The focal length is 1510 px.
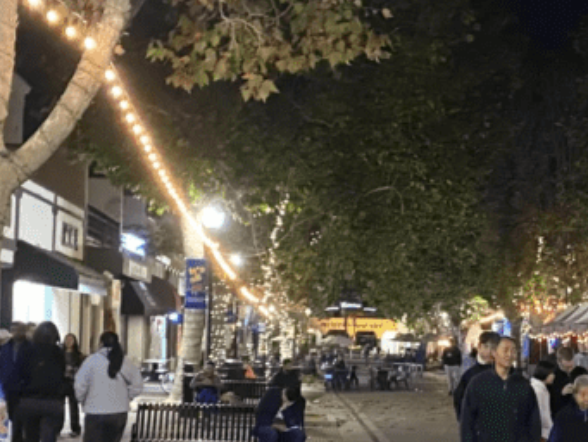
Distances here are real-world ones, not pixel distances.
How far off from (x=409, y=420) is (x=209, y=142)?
765 centimetres

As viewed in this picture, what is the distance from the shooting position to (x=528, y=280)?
59807 mm

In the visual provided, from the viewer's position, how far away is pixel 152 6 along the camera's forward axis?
29677 millimetres

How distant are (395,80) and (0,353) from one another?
1633 centimetres

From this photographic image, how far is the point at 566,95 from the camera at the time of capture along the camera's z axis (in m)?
55.9

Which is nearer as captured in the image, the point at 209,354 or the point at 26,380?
the point at 26,380

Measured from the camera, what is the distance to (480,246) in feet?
174

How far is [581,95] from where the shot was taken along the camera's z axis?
4965cm

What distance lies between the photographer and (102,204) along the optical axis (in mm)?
52749

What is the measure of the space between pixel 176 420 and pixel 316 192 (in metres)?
16.3

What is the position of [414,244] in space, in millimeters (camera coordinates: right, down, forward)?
(3071, 590, 38400)

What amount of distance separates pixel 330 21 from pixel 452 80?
2159 cm

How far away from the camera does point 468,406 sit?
11412 mm

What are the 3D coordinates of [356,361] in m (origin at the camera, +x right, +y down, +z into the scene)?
(2.51, 5.68, 61.06)

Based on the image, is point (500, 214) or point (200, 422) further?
point (500, 214)

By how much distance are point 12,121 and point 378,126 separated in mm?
9063

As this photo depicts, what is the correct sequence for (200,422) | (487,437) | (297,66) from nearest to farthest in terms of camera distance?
1. (487,437)
2. (297,66)
3. (200,422)

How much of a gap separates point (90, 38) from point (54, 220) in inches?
1002

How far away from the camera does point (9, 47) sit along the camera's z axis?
13.6m

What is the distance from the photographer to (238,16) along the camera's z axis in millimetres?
15523

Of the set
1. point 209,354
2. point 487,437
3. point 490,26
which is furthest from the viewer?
point 490,26

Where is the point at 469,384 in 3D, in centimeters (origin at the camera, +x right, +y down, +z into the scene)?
(136, 127, 1163)
